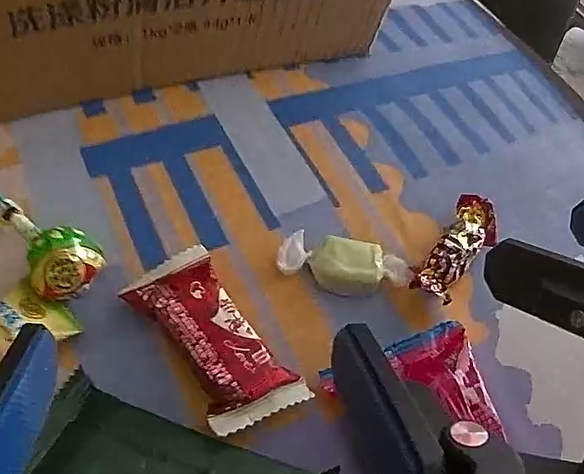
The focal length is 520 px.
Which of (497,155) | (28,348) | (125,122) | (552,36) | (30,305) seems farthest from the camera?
(552,36)

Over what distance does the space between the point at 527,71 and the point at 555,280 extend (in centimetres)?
22.7

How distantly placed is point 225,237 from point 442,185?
0.105 m

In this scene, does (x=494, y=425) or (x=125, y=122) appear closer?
(x=494, y=425)

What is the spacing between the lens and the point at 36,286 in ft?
0.490

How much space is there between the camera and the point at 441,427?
0.085 m

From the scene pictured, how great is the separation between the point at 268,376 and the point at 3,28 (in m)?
0.152

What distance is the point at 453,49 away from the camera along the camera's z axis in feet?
0.972

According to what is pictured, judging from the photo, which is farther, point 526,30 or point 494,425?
point 526,30

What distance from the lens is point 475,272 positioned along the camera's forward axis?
0.690 feet

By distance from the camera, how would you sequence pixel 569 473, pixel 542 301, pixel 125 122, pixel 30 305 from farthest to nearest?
pixel 125 122 > pixel 30 305 > pixel 542 301 > pixel 569 473

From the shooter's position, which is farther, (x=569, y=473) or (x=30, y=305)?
(x=30, y=305)

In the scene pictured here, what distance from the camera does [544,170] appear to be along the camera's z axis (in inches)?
10.06

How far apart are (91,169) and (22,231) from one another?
1.63 inches

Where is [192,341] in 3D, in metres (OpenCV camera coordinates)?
(-0.029, 0.032, 0.152)

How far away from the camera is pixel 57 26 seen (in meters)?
0.168

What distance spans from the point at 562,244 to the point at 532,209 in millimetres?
23

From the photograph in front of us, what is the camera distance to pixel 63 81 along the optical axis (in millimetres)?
193

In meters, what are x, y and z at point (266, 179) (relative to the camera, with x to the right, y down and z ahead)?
(-0.010, -0.023, 0.212)

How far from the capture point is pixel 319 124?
0.235m

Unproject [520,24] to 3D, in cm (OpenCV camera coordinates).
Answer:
(32.0, -27.3, 61.1)

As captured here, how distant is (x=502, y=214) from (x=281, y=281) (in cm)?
11.4

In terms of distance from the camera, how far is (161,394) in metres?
0.157
